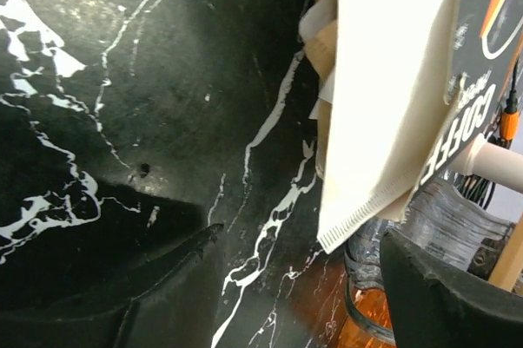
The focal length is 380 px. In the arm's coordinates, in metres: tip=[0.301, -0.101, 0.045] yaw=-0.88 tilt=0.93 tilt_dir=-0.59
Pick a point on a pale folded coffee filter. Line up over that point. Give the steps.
Pale folded coffee filter: at (381, 107)
Where the gripper would land: (245, 201)
Offset right in the image ≈ 0.031 m
Offset up in the image ≈ 0.046 m
Image right, in the arm's axes = (cos(yaw), sin(yaw)) = (cos(-0.88), sin(-0.88)) = (0.637, -0.771)
Image up, in the arm's axes = (-sin(yaw), cos(yaw)) = (0.771, 0.637)
Move = offset right × image right + offset up × image up = 0.031 × (0.637, -0.771) + 0.046 × (0.771, 0.637) = (0.055, 0.005) m
New position = tip + move = (0.301, -0.101) + (0.055, 0.005) = (0.356, -0.096) m
Length of the move = √(0.055² + 0.005²) = 0.055 m
Lined up to begin with (within 0.02 m)? 0.055 ≥ 0.02, so no
